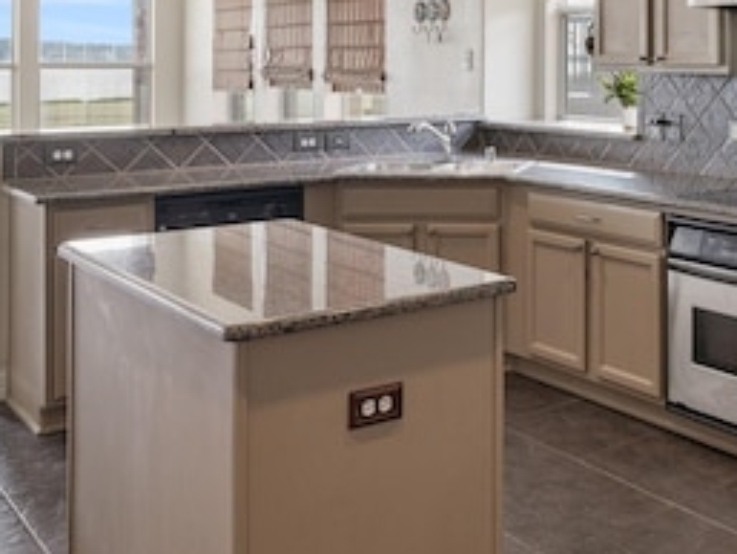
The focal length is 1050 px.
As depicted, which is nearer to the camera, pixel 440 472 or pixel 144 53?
pixel 440 472

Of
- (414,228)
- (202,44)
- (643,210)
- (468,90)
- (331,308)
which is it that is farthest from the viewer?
(202,44)

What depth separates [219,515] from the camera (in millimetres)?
2132

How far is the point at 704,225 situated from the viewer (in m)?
3.69

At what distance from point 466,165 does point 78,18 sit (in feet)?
16.6

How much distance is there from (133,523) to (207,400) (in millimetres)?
572

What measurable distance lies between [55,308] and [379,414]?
2152 mm

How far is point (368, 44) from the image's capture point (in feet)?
21.9

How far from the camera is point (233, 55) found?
8294 mm

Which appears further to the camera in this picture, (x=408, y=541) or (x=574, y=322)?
(x=574, y=322)

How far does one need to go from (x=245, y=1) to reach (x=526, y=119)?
319 centimetres

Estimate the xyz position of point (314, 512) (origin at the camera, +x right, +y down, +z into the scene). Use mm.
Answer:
(-104, 463, 2176)

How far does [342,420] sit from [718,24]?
100 inches

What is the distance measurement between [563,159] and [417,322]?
10.3 ft

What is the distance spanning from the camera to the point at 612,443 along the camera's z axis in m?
3.90

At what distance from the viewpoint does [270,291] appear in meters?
2.25

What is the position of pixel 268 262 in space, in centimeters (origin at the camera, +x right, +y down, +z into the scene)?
(-24, -4, 256)

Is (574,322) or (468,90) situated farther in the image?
(468,90)

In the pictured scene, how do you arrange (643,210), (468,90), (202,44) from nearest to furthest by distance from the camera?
(643,210) < (468,90) < (202,44)

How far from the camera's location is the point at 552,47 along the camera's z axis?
5.71 m

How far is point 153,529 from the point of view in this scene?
8.01ft

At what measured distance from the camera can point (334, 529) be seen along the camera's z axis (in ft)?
7.27

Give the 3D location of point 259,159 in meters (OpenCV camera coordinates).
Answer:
(-0.51, -0.57, 5.00)
